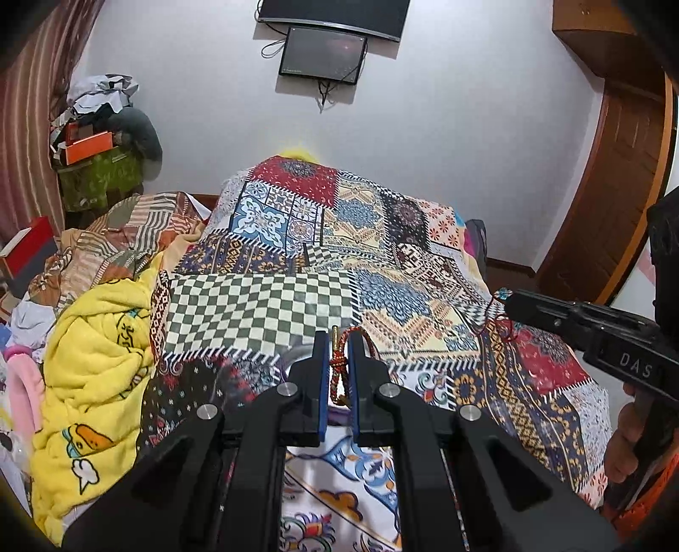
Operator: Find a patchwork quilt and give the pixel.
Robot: x=340, y=255
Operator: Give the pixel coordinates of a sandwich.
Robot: no sandwich in this image
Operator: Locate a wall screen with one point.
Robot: x=323, y=53
